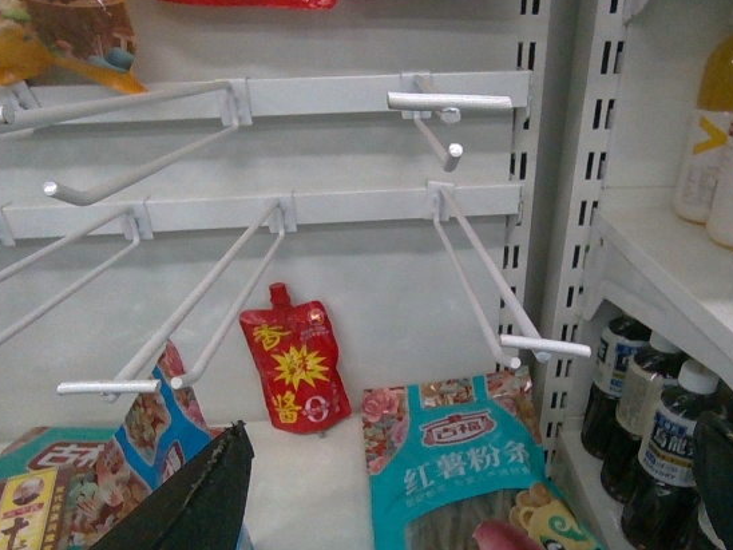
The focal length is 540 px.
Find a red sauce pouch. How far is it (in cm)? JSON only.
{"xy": [293, 347], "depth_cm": 58.2}
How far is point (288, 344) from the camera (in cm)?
58.0
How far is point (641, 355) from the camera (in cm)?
53.5
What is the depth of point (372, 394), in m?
0.63
